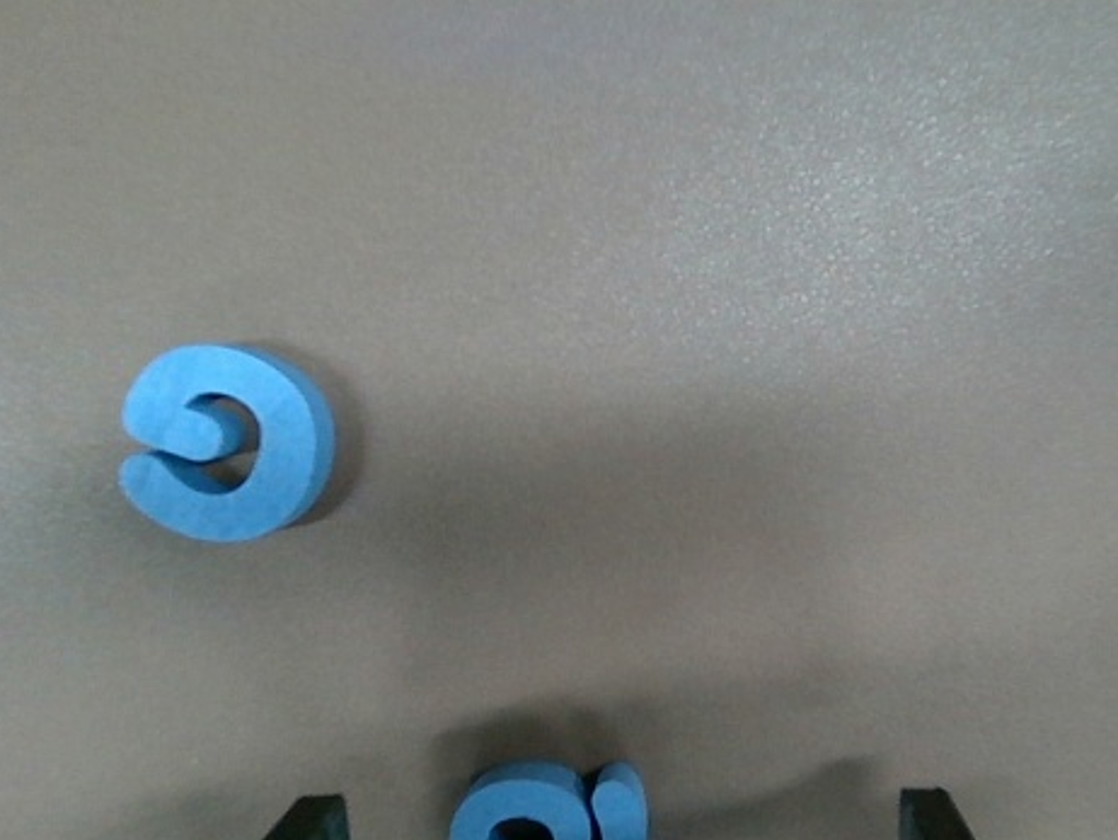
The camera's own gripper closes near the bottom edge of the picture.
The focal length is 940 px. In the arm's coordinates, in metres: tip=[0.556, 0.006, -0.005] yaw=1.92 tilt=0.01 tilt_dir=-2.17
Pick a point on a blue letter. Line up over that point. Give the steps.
Blue letter: at (175, 415)
Spot straight below the gripper: (625, 807)
Offset right in the picture ≈ -0.070 m
Offset up in the picture ≈ 0.070 m
Picture right, in the arm's axes = (cos(yaw), sin(yaw)) = (cos(1.92), sin(1.92)) = (-0.342, 0.940)
Picture up, in the arm's axes = (-sin(yaw), cos(yaw)) = (-0.940, -0.342)
Move = offset right × picture right + offset up × picture up = -0.070 × (-0.342, 0.940) + 0.070 × (-0.940, -0.342) = (-0.042, -0.090) m
Target = tip + move = (0.556, 0.006) + (-0.042, -0.090) = (0.514, -0.084) m
Distance to move = √((-0.042)² + (-0.090)²) = 0.099 m
Lined up before moving (within 0.02 m)? 0.099 ≥ 0.02, so no
